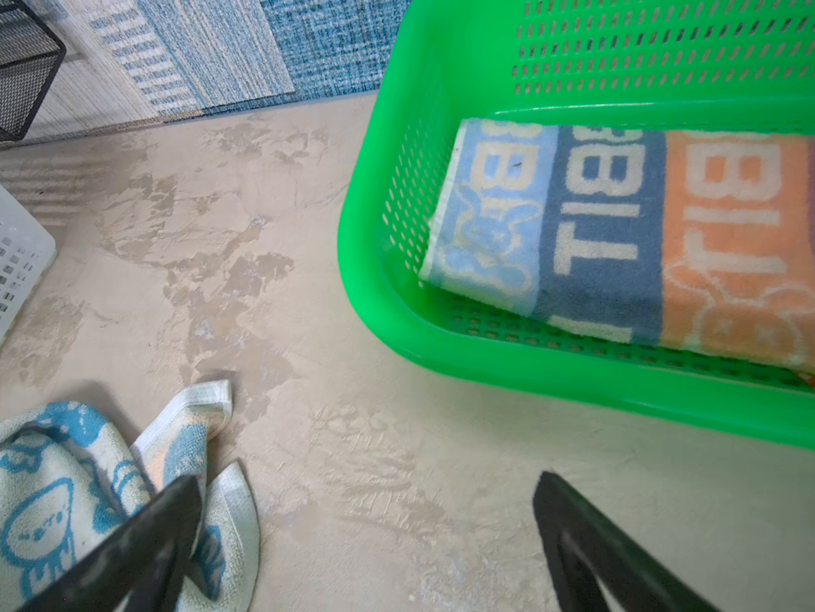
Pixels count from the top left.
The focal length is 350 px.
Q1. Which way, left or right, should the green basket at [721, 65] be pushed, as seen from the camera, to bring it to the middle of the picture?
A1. left

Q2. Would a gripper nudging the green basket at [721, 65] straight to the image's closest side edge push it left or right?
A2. right

